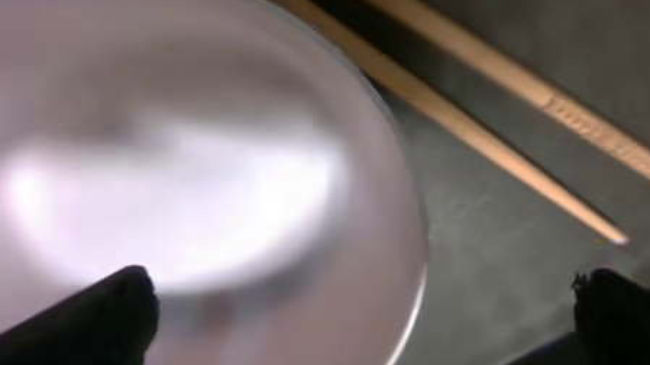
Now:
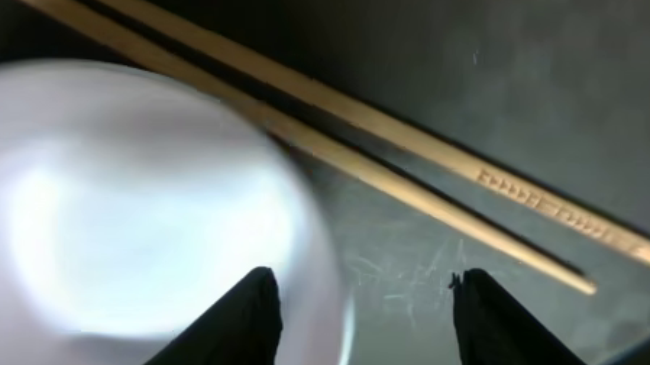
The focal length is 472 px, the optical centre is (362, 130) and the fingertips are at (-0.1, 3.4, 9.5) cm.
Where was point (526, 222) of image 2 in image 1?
[571, 156]
